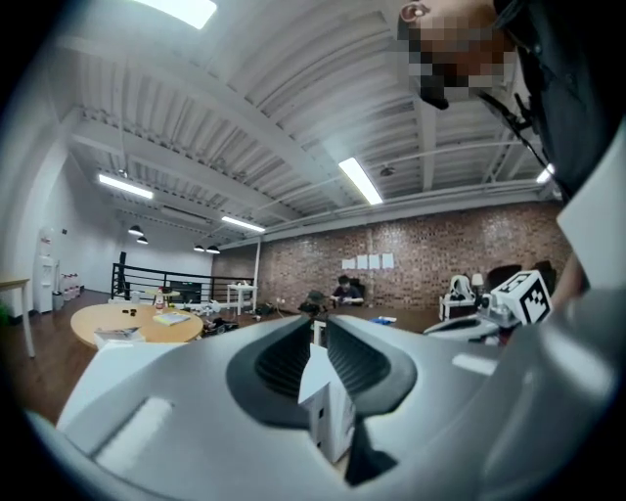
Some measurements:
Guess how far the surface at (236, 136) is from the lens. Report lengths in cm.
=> Approximately 163.4 centimetres.
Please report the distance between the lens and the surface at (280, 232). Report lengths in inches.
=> Approximately 188.3 inches.
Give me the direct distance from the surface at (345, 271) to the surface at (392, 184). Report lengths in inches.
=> Approximately 82.3 inches.
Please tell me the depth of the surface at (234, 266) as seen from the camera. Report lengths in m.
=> Approximately 4.615 metres.
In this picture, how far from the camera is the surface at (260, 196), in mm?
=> Approximately 3082 millimetres.
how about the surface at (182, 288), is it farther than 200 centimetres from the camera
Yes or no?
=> Yes.
